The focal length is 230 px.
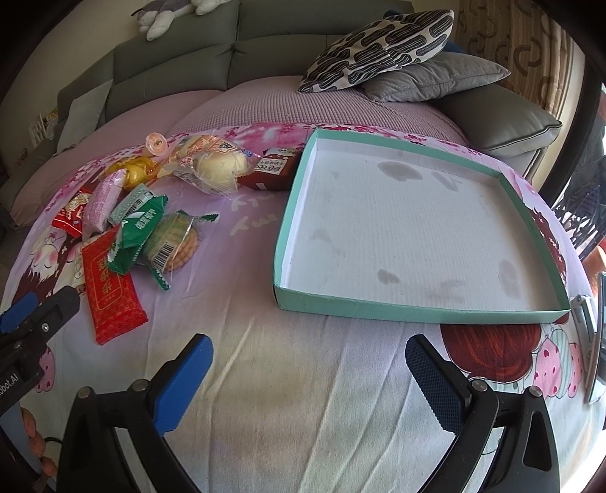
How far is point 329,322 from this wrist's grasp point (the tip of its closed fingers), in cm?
2.9

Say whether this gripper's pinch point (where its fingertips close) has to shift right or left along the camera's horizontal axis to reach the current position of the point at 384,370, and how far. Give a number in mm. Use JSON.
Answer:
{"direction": "right", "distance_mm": 49}

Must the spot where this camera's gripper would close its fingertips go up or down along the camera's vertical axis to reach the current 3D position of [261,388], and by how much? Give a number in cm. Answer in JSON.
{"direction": "down", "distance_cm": 3.8}

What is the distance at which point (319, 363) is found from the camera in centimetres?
13.9

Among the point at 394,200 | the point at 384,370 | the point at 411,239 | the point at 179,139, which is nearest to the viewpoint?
the point at 384,370

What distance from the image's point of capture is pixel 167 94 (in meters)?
0.674

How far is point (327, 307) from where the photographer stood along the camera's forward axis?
0.143 metres

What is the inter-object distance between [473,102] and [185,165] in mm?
623

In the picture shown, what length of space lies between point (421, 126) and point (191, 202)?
0.456 metres

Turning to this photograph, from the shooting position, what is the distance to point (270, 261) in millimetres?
184

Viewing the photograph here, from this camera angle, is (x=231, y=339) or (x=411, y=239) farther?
(x=411, y=239)

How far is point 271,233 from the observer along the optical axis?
0.201m

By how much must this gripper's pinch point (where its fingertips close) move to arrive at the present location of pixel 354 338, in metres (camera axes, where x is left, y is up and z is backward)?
(-0.030, -0.011, -0.019)

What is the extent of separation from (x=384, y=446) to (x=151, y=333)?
182mm

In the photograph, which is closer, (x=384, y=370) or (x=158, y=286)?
(x=384, y=370)

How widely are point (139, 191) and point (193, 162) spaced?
0.083 metres

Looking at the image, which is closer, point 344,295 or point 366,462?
point 366,462

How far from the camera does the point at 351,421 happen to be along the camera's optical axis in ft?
0.380

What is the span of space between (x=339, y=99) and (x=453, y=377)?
0.528 metres

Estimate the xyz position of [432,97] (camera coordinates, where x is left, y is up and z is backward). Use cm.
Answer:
(-31.2, 42.3, -40.1)

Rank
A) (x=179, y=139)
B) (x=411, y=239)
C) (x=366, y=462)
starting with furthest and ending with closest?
(x=179, y=139) > (x=411, y=239) > (x=366, y=462)

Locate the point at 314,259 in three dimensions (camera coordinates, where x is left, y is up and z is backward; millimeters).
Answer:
(-6, 7, -182)

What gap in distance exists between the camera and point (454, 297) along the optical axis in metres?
0.161

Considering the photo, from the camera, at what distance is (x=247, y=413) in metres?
0.118

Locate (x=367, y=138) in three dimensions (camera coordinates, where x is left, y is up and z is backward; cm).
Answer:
(-7.7, 16.6, -26.0)

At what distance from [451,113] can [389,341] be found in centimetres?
60.8

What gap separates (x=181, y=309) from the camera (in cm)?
15.9
